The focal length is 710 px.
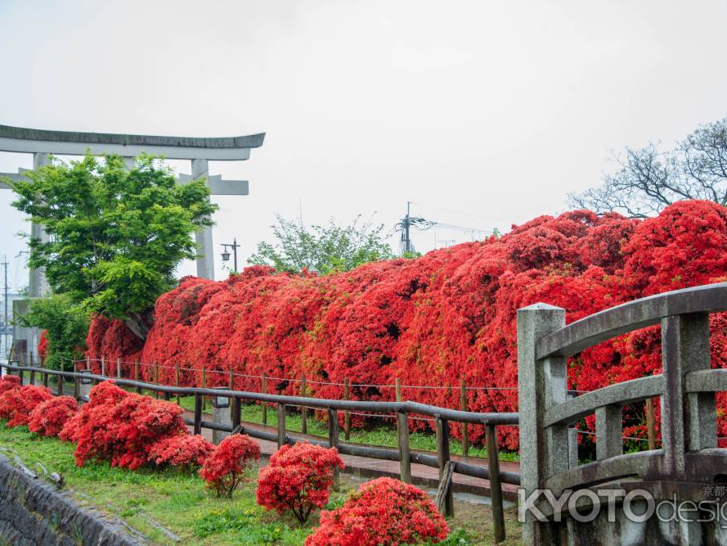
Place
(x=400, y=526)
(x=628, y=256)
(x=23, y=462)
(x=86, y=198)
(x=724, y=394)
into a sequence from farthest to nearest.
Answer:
(x=86, y=198)
(x=23, y=462)
(x=628, y=256)
(x=724, y=394)
(x=400, y=526)

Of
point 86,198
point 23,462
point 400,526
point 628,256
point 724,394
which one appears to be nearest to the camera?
point 400,526

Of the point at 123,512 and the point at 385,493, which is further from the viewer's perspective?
the point at 123,512

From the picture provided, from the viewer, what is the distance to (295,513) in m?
6.18

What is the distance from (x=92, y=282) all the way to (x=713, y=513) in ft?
69.9

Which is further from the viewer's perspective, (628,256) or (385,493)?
(628,256)

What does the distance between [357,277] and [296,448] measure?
792 cm

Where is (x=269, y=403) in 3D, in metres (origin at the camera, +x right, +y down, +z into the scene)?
(-2.14, 2.97, 16.24)

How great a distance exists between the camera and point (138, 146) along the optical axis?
95.7ft

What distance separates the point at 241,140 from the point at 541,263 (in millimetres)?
22042

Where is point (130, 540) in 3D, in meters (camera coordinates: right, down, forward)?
(-1.94, 2.22, 5.96)

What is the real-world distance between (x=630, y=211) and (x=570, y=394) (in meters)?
19.9

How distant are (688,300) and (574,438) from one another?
164 centimetres

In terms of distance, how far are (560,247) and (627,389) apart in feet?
17.5

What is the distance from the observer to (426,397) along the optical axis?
10.9m

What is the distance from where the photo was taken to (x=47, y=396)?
552 inches

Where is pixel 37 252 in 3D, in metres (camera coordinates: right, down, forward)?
(-10.48, -0.66, 23.07)

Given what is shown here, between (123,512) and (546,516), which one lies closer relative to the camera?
(546,516)

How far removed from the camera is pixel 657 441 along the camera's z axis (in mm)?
7243

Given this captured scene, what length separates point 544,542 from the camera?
16.0ft

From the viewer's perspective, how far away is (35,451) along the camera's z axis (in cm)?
1069

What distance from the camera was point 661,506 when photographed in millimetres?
4106

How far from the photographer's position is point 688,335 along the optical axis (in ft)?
12.6
